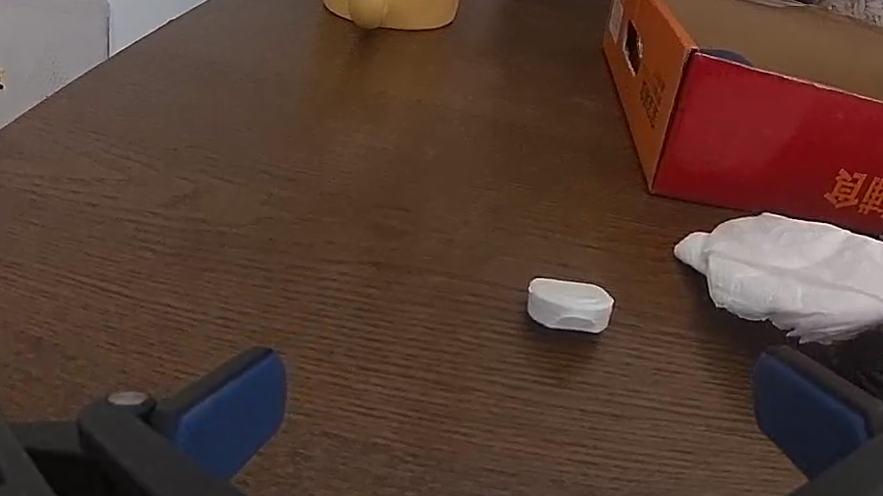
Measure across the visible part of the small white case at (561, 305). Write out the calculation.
Physical size ≈ 2.7 cm
Endpoints: (527, 301), (612, 312)
Size in the image = sqrt((612 - 527)^2 + (312 - 301)^2) = 86 px
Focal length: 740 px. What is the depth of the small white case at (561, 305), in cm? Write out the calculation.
Distance = focal length * physical size / size in the image = 740 * 2.7 / 86 = 23.2 cm
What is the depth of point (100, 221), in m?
0.235
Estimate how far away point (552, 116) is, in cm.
39.9
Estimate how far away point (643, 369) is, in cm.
23.0
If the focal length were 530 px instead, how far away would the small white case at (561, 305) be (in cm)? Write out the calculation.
Distance = focal length * physical size / size in the image = 530 * 2.7 / 86 = 16.6 cm
